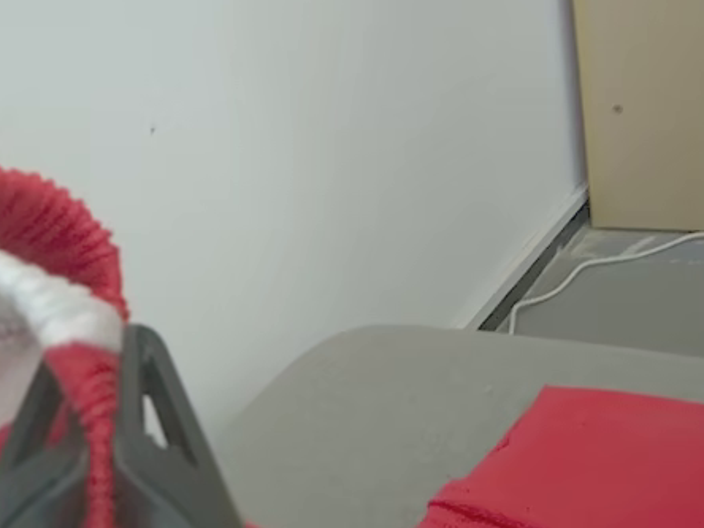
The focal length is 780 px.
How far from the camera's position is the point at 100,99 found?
590 mm

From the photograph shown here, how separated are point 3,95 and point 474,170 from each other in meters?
0.707

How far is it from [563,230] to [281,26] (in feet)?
2.445

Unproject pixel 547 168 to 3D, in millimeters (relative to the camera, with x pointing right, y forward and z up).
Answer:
(274, 1294, 141)

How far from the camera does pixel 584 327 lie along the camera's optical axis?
1.303 m

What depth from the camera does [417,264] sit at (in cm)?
99.9

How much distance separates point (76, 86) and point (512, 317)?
0.832m

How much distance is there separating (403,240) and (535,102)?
39.0 centimetres

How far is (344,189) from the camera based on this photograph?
34.26 inches

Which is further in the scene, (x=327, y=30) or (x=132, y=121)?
(x=327, y=30)

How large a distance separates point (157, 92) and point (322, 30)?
0.798 feet

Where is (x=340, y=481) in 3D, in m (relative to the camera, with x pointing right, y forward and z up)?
(-0.008, 0.534, -0.144)

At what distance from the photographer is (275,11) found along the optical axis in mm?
760

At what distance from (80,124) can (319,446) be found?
30.2 centimetres

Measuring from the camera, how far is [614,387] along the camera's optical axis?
0.593 meters

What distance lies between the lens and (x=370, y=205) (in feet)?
2.979

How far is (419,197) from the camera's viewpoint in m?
0.997

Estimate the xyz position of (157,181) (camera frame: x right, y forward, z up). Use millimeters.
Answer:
(-159, 644, 71)

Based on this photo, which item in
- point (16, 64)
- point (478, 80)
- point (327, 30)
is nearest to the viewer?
point (16, 64)

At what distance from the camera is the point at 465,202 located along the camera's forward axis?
108.9 cm

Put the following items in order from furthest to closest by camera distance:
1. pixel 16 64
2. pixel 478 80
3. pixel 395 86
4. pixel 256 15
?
1. pixel 478 80
2. pixel 395 86
3. pixel 256 15
4. pixel 16 64
